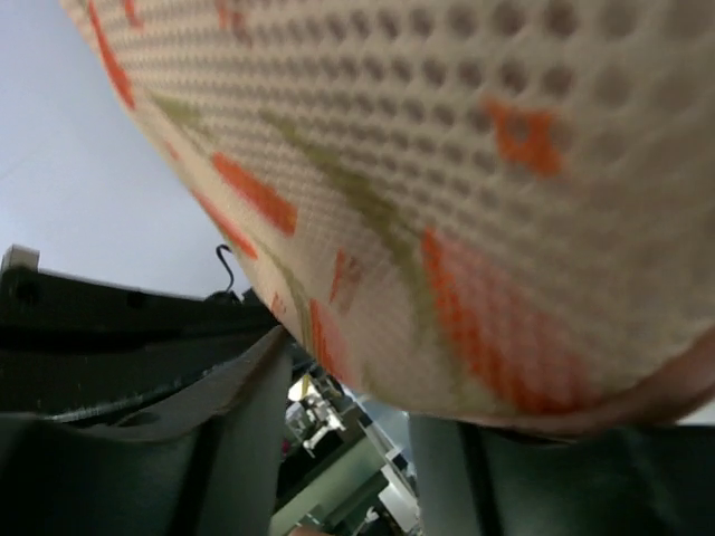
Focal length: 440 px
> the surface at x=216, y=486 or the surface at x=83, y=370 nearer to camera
surface at x=216, y=486
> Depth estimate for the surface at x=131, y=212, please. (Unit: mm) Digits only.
745
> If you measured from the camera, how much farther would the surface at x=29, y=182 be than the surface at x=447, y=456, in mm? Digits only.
562
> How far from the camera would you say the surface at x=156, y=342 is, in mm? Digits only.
156
